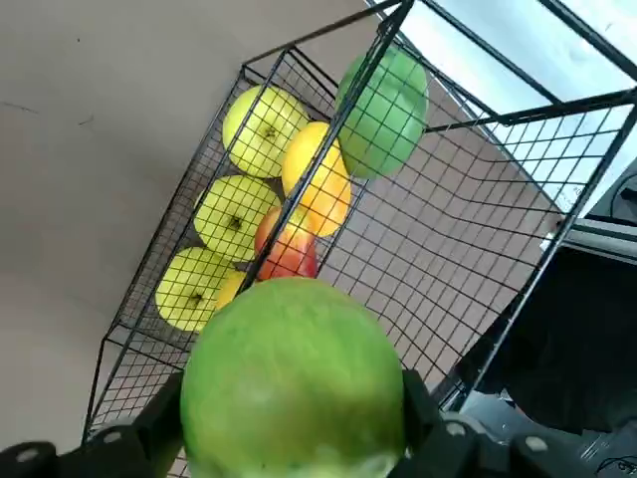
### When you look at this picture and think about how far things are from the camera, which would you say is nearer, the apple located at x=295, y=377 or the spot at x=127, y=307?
The apple located at x=295, y=377

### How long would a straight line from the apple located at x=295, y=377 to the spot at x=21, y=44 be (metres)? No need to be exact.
Roughly 0.59 m

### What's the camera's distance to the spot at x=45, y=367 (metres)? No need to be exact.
Roughly 0.55 m

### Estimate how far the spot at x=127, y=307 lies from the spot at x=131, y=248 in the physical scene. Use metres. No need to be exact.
Roughly 0.09 m

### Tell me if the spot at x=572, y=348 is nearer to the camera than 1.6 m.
Yes

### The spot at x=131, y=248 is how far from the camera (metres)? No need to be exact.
Roughly 0.54 m

